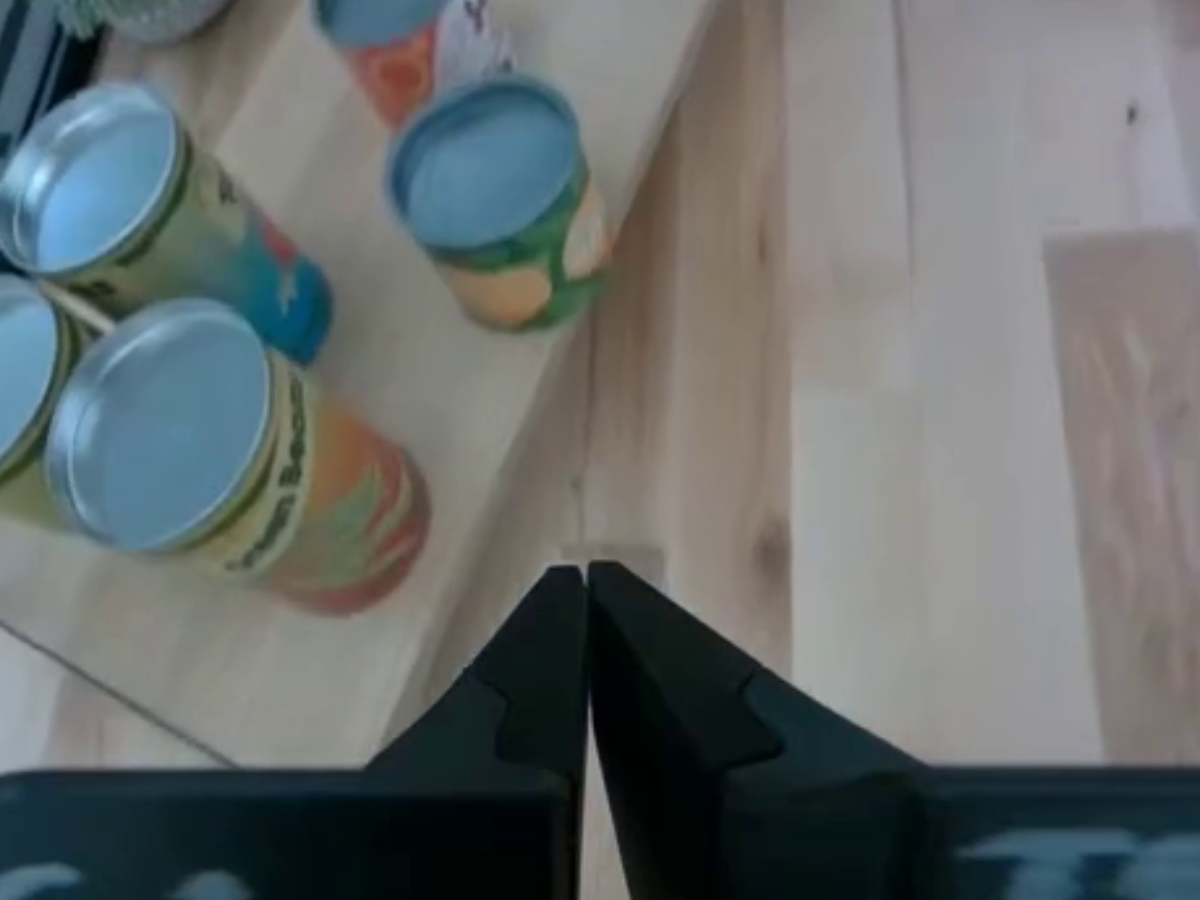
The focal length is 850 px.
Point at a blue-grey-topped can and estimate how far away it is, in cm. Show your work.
Pixel: (498, 200)
Opposite edges: (460, 90), (537, 327)
Apparent size = √((537 − 460)² + (327 − 90)²) = 249 px
Real size ≈ 8.0 cm
Distance = focal length × real size ÷ apparent size = 850 × 8.0 ÷ 249 = 27.3 cm
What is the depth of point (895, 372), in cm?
30.2
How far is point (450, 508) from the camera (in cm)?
28.7
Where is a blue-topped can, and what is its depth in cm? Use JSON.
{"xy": [132, 223], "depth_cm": 24.3}
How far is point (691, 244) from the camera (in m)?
0.343
